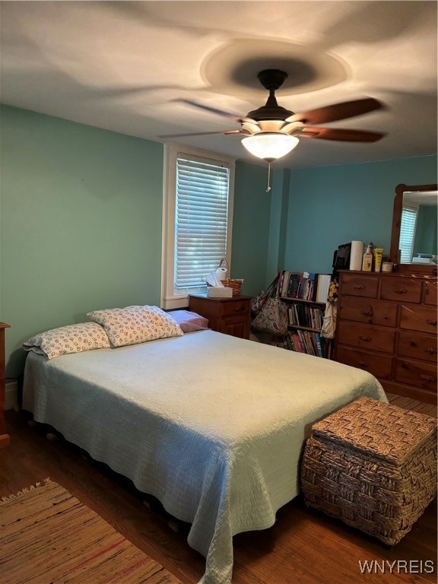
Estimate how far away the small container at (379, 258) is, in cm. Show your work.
Endpoints: (378, 247), (377, 272)
True span ≈ 24.2 cm
Apparent span = √((378 - 377)² + (272 - 247)²) = 25 px
Focal length ≈ 410 px
Depth = focal length × true span / apparent span = 410 × 24.2 / 25 = 396.9 cm
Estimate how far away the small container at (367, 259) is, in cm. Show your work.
Endpoints: (369, 244), (366, 271)
True span ≈ 27.2 cm
Apparent span = √((369 - 366)² + (271 - 244)²) = 27 px
Depth = focal length × true span / apparent span = 410 × 27.2 / 27 = 413.0 cm
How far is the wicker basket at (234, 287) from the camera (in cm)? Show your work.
Endpoints: (222, 281), (243, 281)
True span ≈ 22.4 cm
Apparent span = 243 - 222 = 21 px
Depth = focal length × true span / apparent span = 410 × 22.4 / 21 = 437.3 cm
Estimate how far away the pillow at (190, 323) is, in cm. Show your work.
Endpoints: (167, 312), (207, 328)
True span ≈ 40.1 cm
Apparent span = √((207 - 167)² + (328 - 312)²) = 43 px
Depth = focal length × true span / apparent span = 410 × 40.1 / 43 = 382.3 cm
